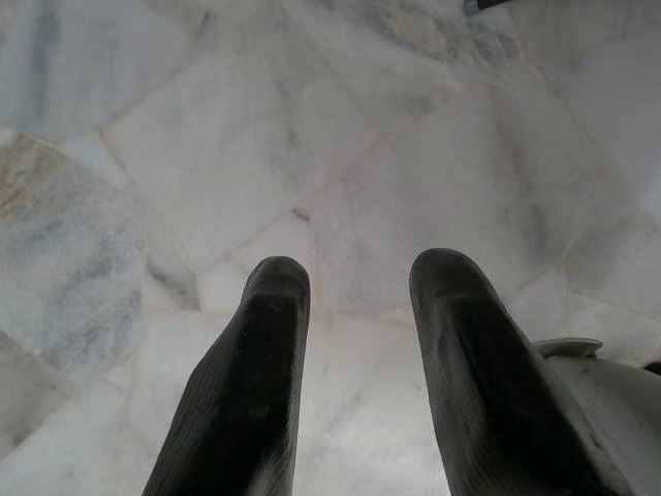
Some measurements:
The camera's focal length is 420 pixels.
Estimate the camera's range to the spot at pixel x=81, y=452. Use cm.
About 71.1 cm

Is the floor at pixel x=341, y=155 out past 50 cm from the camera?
Yes

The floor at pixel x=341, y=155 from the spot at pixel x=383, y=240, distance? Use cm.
About 15.7 cm

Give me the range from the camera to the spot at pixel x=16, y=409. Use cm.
About 72.6 cm

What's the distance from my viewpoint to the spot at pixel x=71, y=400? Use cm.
About 71.6 cm

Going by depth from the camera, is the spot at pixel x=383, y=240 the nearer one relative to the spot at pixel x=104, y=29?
Yes

